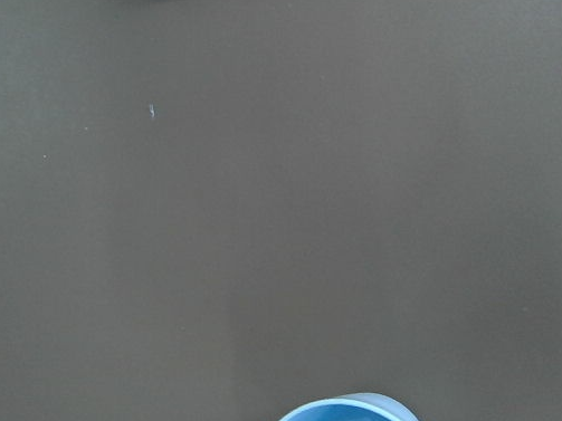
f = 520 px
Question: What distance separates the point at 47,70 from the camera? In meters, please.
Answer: 0.372 m

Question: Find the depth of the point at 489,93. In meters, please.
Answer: 0.281 m

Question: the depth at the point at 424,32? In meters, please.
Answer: 0.297 m

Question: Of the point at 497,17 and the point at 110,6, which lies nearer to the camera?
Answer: the point at 497,17

